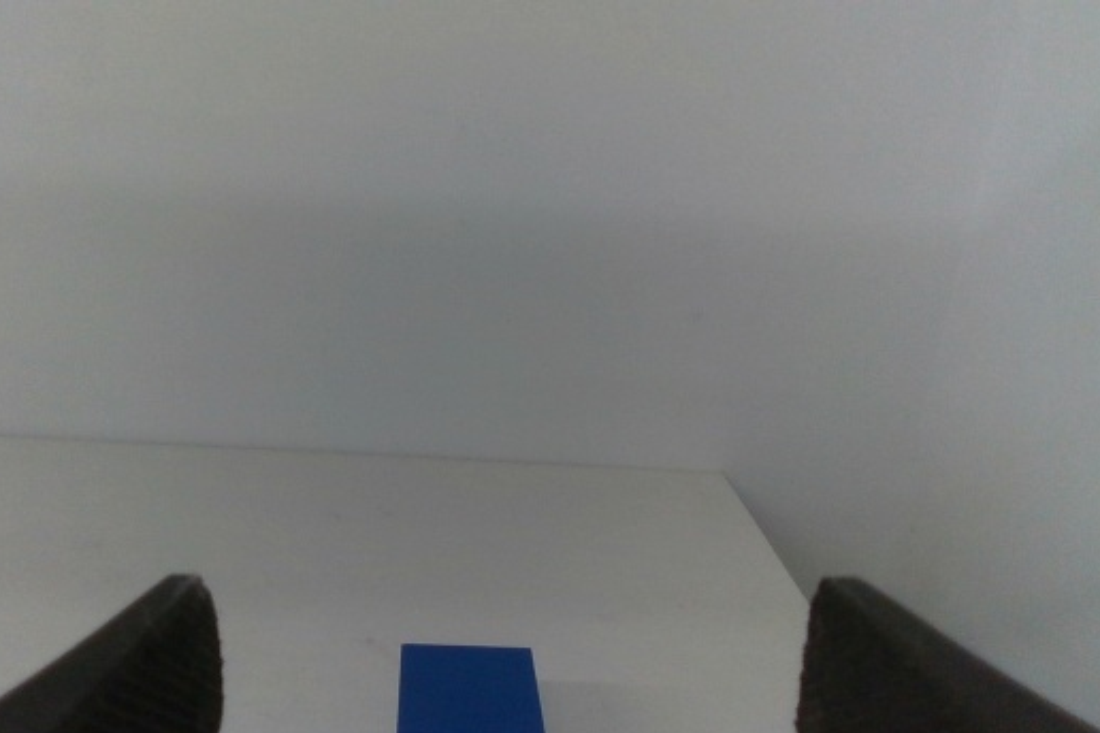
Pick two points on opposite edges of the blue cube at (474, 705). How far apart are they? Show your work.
Physical span ≈ 5.0 cm
Edges: (399, 705), (540, 705)
Span in the image = 540 - 399 = 141 px
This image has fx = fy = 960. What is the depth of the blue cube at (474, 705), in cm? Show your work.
Distance from the camera = focal length * physical span / span in the image = 960 * 5.0 / 141 = 34.0 cm
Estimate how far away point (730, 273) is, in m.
0.64
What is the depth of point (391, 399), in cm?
66.4
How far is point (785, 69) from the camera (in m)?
0.60
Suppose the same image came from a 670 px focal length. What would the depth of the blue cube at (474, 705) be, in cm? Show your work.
Distance from the camera = focal length * physical span / span in the image = 670 * 5.0 / 141 = 23.8 cm
